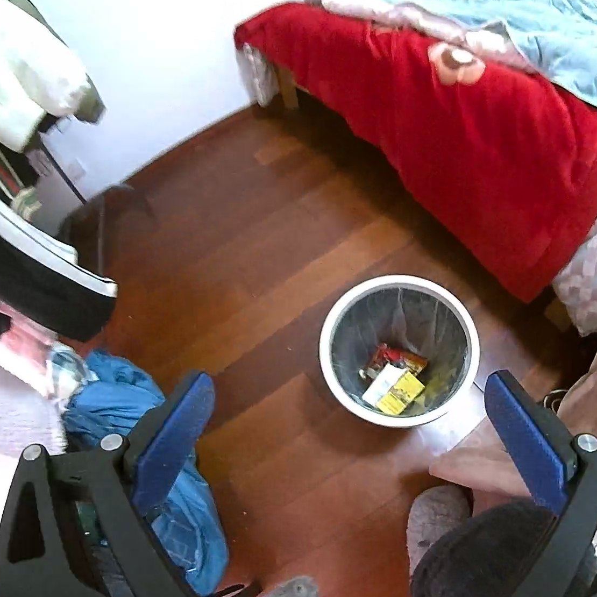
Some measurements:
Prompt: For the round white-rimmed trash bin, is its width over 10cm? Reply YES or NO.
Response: YES

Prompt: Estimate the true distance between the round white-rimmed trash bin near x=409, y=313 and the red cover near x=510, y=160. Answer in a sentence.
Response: A string stretched from the round white-rimmed trash bin near x=409, y=313 to the red cover near x=510, y=160 would measure 35.5cm.

